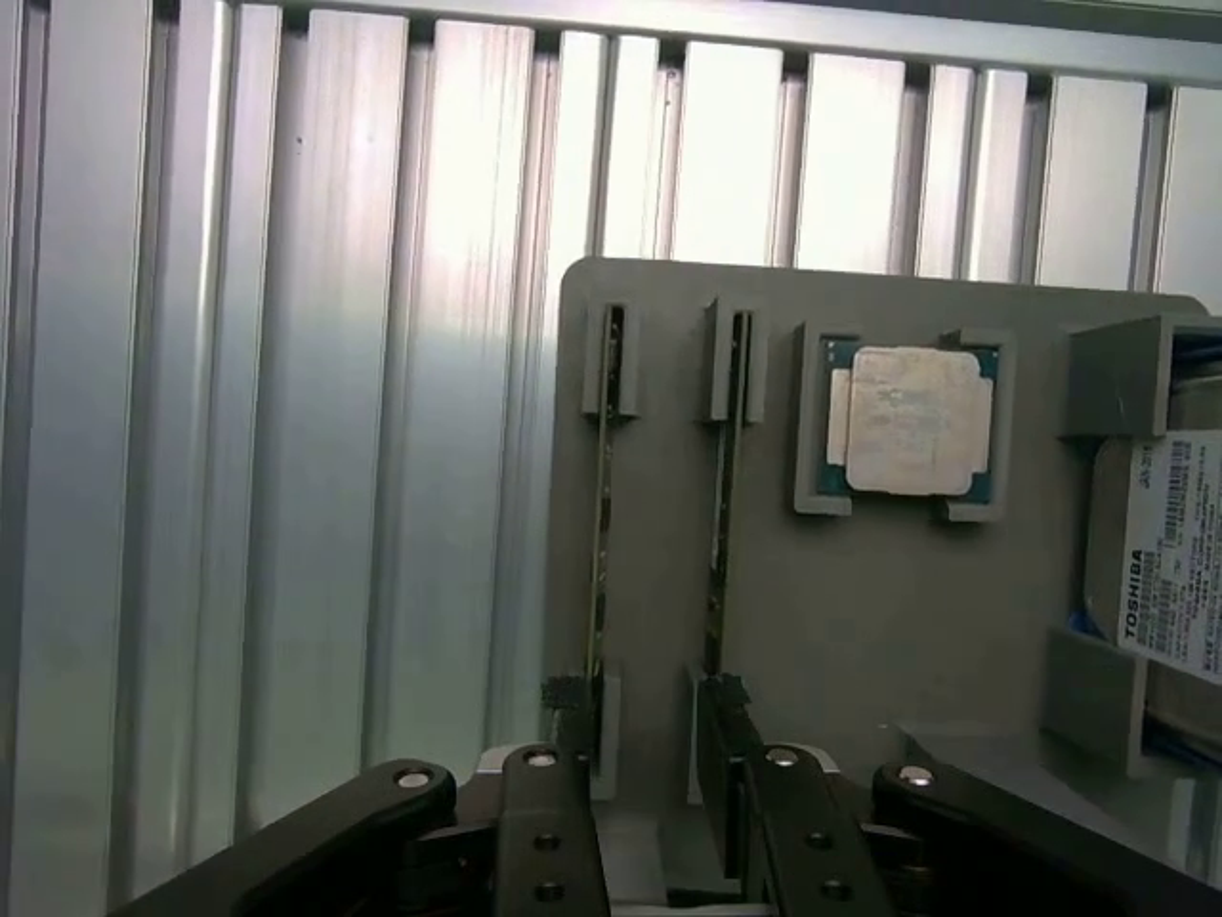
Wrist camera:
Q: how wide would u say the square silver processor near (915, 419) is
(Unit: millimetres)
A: About 48 mm across.
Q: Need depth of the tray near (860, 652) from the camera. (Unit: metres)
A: 0.235 m from the camera.
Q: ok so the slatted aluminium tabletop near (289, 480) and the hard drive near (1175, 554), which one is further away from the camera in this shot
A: The slatted aluminium tabletop is deeper.
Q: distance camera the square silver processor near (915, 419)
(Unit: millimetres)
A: Somewhere near 221 mm.
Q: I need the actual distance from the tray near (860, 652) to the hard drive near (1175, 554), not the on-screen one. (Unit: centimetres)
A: Roughly 8.8 cm.
